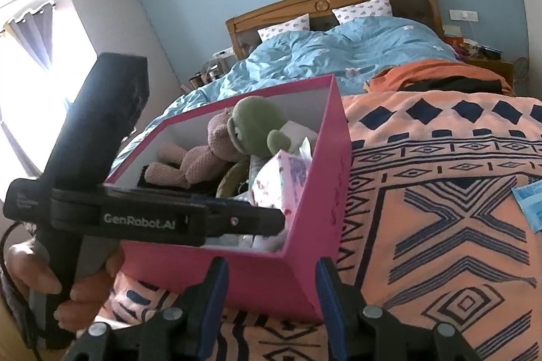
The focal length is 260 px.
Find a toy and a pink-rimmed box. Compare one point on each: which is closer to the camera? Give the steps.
Toy: pixel (259, 129), depth ~ 26.2 cm
Pink-rimmed box: pixel (268, 283), depth ~ 15.2 cm
Depths: 15.2 < 26.2
Closer to the camera: pink-rimmed box
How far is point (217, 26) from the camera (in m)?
2.076
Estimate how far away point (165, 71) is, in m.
2.533
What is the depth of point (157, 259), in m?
0.196
